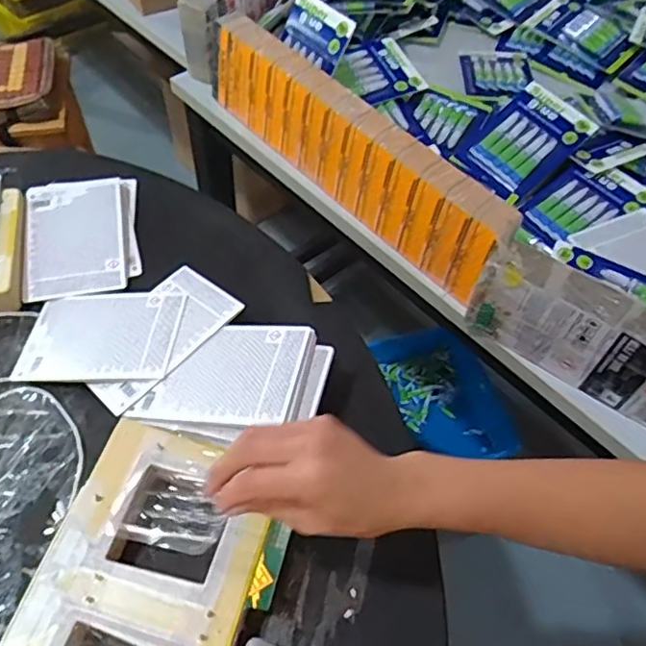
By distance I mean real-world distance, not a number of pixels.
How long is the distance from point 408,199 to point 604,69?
525mm

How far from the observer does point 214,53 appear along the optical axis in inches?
35.08

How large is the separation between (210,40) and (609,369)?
2.303 ft

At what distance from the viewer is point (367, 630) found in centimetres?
50.6

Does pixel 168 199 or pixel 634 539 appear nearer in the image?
pixel 634 539

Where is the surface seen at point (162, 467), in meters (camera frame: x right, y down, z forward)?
(-0.144, 0.130, 0.536)

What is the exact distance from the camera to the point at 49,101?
115.7 cm

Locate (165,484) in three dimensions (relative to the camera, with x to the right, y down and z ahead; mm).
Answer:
(-141, 146, 534)

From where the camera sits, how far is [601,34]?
980 mm

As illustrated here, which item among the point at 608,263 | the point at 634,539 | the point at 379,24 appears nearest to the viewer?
the point at 634,539

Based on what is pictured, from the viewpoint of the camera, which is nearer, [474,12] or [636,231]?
[636,231]

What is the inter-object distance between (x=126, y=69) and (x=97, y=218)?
174.1 centimetres

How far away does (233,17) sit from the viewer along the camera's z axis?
84.3 cm

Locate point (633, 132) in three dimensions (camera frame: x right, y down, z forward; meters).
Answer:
(0.419, -0.256, 0.823)

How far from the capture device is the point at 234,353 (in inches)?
23.55

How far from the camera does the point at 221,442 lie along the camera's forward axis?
0.541m

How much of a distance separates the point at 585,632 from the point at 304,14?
1.145m

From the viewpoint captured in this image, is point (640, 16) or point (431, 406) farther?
point (431, 406)

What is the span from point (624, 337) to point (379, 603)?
331 millimetres

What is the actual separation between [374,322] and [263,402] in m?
1.129

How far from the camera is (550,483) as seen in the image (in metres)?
0.406

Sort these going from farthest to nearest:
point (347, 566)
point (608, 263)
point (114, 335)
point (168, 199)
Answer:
point (168, 199) > point (608, 263) > point (114, 335) > point (347, 566)

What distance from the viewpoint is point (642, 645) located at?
1.066m
